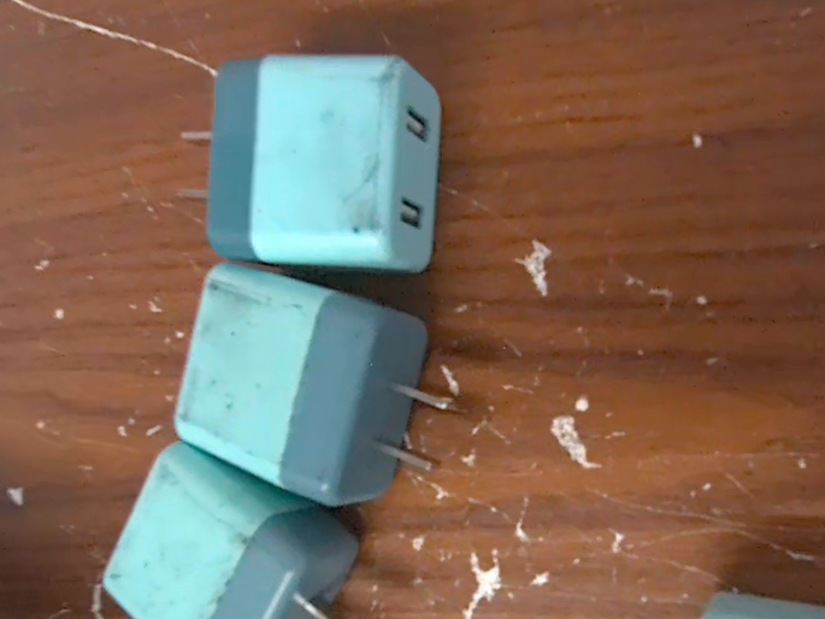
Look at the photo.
**Across, is the teal plug at [323, 176] bigger than 2 cm? (Y/N)**
Y

